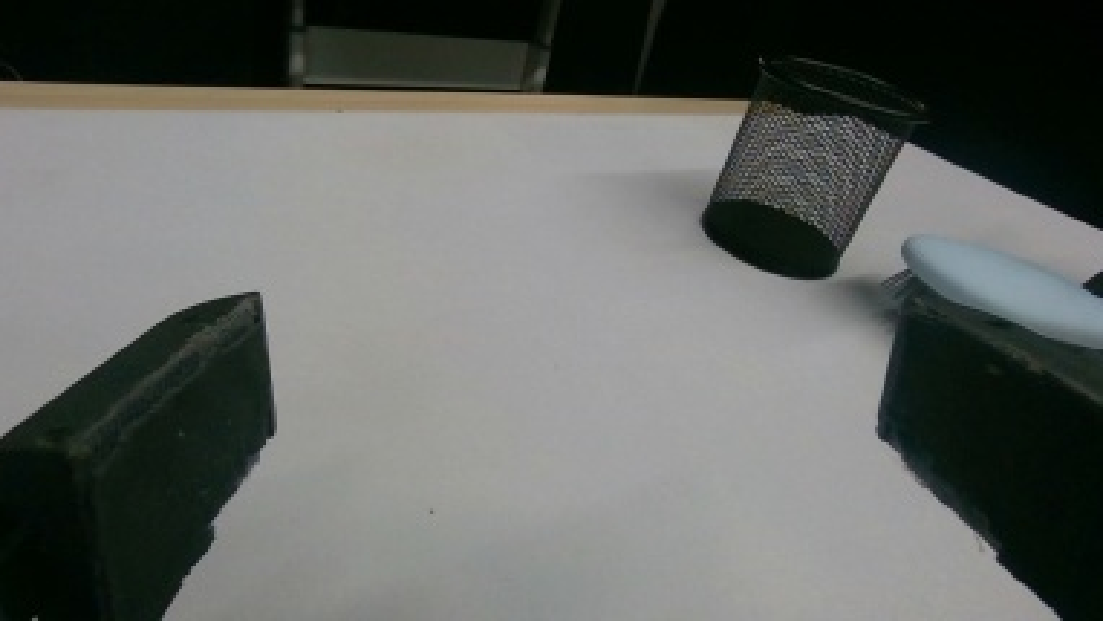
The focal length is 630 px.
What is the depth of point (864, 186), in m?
0.324
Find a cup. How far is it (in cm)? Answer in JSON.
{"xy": [827, 122], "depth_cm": 30.9}
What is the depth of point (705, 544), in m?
0.190
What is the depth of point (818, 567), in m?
0.192
